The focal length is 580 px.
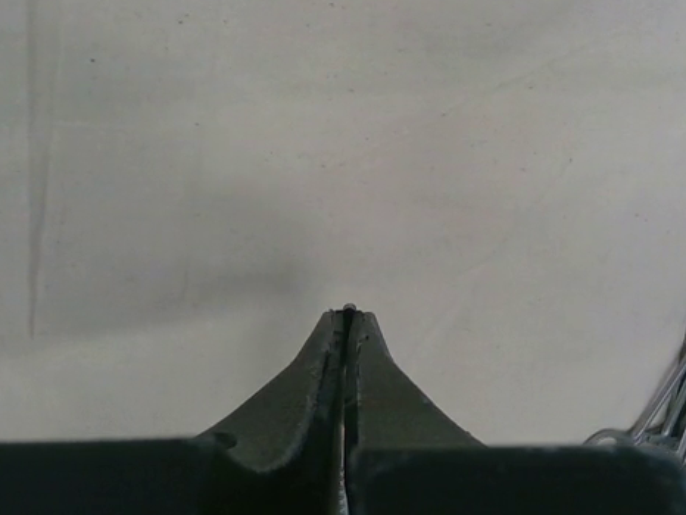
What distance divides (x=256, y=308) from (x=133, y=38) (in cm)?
8.3

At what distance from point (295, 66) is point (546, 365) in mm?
153

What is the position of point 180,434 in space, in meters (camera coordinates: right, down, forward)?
(-0.052, 0.057, 0.191)

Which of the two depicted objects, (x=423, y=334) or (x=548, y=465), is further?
(x=423, y=334)

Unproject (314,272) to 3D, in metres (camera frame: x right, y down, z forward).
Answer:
(-0.009, 0.005, 0.179)

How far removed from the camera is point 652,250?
0.216 metres

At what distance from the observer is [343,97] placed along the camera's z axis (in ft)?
0.516

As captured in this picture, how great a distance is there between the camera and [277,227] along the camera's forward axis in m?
0.169

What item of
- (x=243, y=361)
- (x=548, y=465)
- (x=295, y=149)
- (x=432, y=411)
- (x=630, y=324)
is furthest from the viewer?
(x=630, y=324)

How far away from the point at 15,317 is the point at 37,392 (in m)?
0.025

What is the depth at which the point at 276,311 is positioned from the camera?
181mm

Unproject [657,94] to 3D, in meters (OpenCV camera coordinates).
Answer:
(0.107, -0.055, 0.184)

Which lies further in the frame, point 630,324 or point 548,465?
point 630,324

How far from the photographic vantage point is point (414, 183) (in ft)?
0.572

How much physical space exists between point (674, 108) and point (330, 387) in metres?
0.166

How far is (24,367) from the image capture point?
167 millimetres

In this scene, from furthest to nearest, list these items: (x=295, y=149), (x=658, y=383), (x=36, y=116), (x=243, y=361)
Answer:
(x=658, y=383) → (x=243, y=361) → (x=295, y=149) → (x=36, y=116)

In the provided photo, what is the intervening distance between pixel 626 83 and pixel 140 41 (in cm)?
14.8

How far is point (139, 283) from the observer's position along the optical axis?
16.5 cm

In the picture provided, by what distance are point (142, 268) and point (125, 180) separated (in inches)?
1.02

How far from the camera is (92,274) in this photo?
16.1 cm

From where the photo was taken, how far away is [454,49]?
6.26 inches

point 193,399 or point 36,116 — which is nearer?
point 36,116
